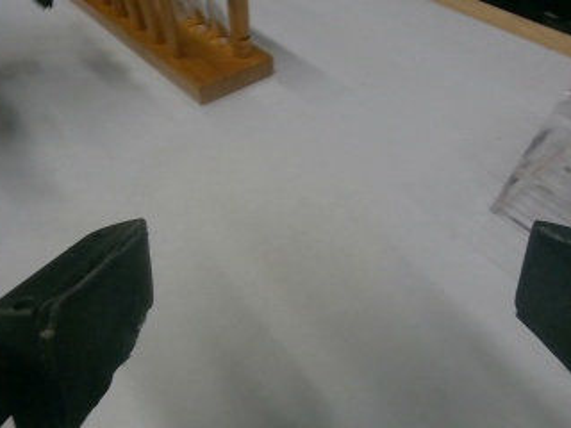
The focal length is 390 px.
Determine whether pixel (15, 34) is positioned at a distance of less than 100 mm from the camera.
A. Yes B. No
B
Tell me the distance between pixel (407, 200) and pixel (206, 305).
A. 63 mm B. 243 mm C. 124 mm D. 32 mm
C
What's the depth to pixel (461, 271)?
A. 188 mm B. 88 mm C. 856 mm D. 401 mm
A
